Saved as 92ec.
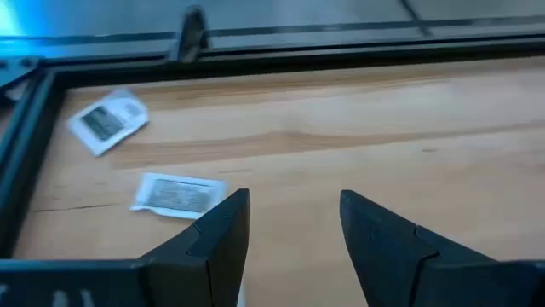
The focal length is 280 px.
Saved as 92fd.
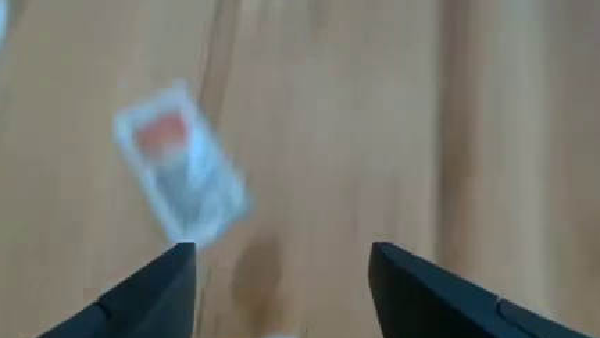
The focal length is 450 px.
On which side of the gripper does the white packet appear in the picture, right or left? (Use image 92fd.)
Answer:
Left
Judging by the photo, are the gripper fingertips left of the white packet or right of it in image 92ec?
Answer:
Right
